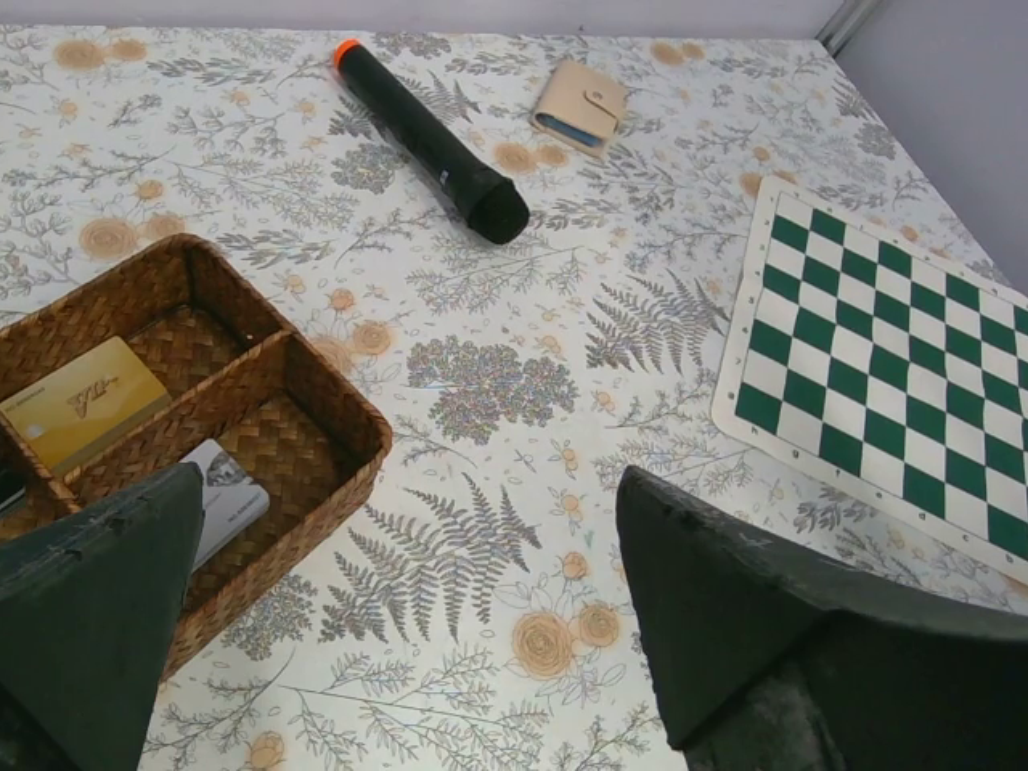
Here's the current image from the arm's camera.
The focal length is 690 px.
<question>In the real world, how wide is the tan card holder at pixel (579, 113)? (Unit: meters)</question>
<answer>The width of the tan card holder at pixel (579, 113) is 0.079 meters.</answer>
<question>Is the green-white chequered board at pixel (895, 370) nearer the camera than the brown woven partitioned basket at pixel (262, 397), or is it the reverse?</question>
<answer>Comparing the green-white chequered board at pixel (895, 370) with the brown woven partitioned basket at pixel (262, 397), the nearer to the camera is the brown woven partitioned basket.</answer>
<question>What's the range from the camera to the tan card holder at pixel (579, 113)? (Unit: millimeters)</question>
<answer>The tan card holder at pixel (579, 113) sits 660 millimeters from the camera.</answer>
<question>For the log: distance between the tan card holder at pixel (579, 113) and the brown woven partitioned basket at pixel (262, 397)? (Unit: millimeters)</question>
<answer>Between the tan card holder at pixel (579, 113) and the brown woven partitioned basket at pixel (262, 397), the distance is 430 millimeters.</answer>
